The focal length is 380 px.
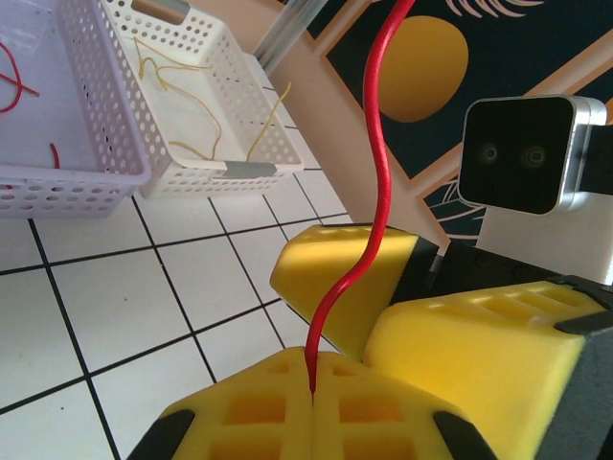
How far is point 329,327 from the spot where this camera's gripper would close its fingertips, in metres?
0.043

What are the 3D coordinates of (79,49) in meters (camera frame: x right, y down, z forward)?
(-0.255, -0.207, 0.425)

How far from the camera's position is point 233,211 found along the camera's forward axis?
1.647ft

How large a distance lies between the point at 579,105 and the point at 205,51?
0.603 meters

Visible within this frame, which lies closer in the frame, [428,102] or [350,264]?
[350,264]

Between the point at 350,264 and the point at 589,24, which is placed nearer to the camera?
the point at 350,264

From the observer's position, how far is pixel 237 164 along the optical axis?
423mm

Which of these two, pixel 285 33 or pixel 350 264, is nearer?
pixel 350 264

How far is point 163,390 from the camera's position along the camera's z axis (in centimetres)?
32.6

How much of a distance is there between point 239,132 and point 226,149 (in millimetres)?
48

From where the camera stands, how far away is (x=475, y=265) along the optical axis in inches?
5.95

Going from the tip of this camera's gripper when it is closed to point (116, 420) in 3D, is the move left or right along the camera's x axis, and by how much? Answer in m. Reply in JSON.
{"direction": "left", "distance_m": 0.148}

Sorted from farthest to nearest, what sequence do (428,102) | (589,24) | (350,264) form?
(428,102)
(589,24)
(350,264)

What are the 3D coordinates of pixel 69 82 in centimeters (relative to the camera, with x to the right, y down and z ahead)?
(-26.9, -17.1, 42.9)

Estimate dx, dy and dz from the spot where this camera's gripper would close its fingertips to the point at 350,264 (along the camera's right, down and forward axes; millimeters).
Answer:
(15, -23, 39)

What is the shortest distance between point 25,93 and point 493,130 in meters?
0.445

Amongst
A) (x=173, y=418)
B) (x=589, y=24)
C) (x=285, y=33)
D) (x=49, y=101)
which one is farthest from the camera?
(x=285, y=33)

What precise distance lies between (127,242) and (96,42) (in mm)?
217

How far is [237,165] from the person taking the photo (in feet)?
1.388

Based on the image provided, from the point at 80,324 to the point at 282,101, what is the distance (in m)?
0.651

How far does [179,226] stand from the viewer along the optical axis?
0.431 meters

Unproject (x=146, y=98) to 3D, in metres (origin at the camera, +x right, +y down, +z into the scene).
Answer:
(-0.160, -0.135, 0.380)

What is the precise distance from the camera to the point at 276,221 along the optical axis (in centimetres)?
55.2

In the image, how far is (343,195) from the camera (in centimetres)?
77.0

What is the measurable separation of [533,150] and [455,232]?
21.66 inches

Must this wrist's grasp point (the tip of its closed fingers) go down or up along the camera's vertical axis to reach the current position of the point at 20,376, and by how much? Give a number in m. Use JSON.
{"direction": "down", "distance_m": 0.068}

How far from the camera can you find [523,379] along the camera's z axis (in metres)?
0.073
